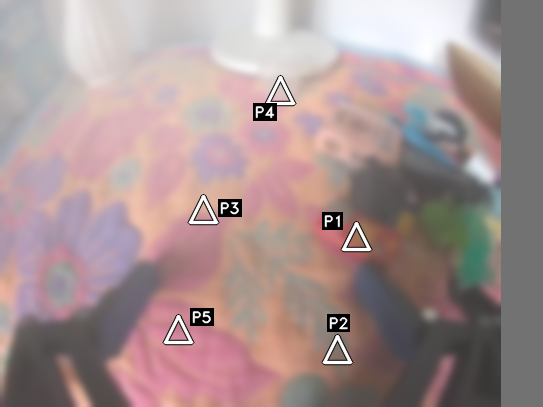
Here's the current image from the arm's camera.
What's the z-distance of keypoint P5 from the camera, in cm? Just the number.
9.2
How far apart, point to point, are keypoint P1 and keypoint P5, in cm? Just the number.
9.5
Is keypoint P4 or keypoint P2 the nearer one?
keypoint P2
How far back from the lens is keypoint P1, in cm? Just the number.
10.6
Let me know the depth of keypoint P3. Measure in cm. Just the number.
12.7
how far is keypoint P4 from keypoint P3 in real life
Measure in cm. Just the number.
12.3
